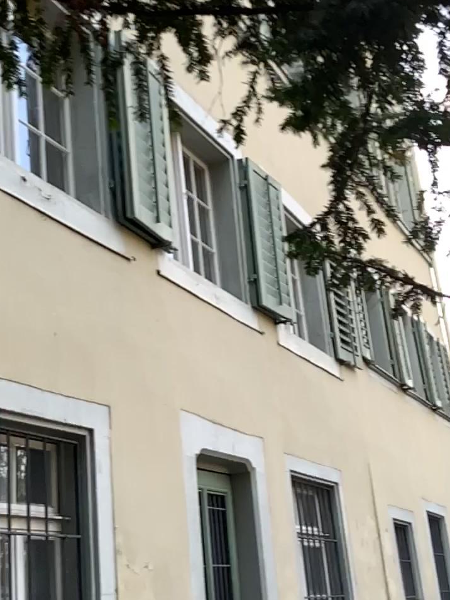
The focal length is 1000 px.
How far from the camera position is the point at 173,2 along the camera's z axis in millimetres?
1793

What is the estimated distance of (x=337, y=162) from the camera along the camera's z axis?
1960 millimetres

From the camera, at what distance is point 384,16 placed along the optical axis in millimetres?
808

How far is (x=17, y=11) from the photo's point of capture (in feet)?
5.92
